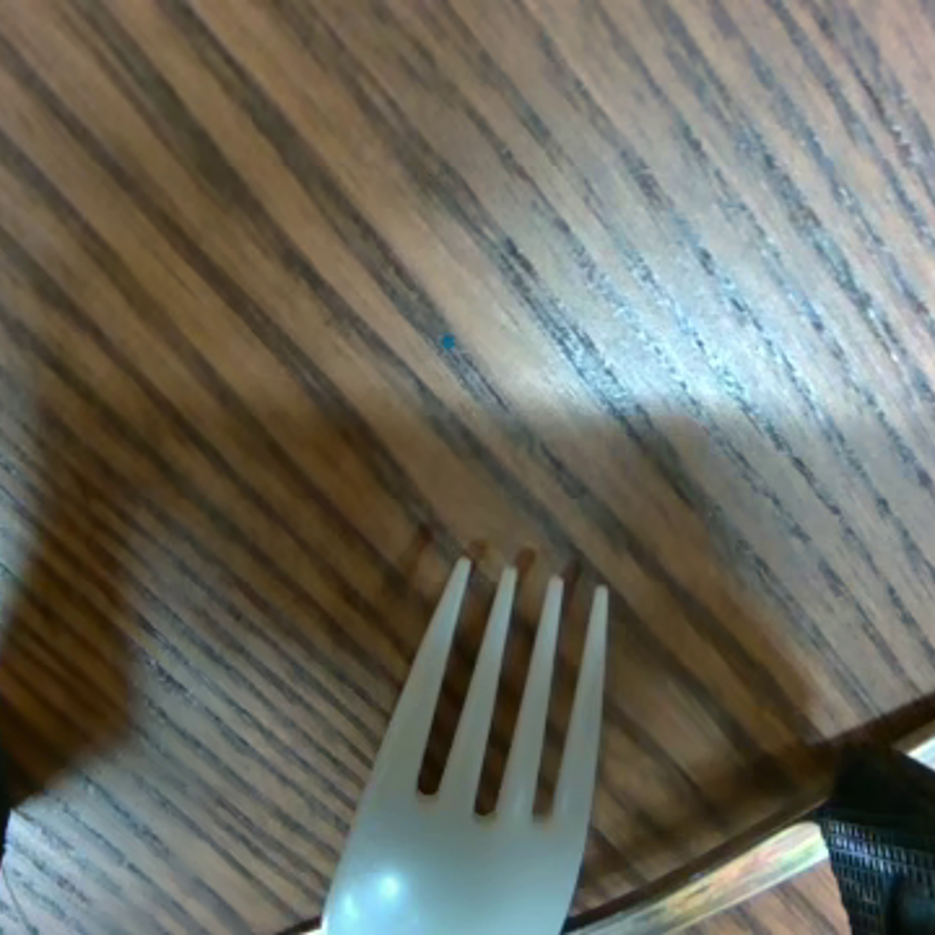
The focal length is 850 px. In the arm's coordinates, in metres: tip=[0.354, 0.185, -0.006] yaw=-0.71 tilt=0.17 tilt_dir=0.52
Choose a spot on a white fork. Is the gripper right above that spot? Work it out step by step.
White fork: at (450, 871)
Going straight down, the gripper lands at: (413, 761)
Error right in the image ≈ 0.005 m
Error up in the image ≈ -0.013 m
Image right, in the arm's axes = (cos(yaw), sin(yaw)) = (cos(-0.71), sin(-0.71)) = (0.758, -0.652)
Image up, in the arm's axes = (-sin(yaw), cos(yaw)) = (0.652, 0.758)
Move = error right × image right + error up × image up = 0.005 × (0.758, -0.652) + (-0.013) × (0.652, 0.758) = (-0.005, -0.013) m
New position = tip + move = (0.354, 0.185) + (-0.005, -0.013) = (0.349, 0.172) m
Distance to move = √((-0.005)² + (-0.013)²) = 0.014 m
Lined up (within 0.02 m)? 0.014 < 0.02, so yes
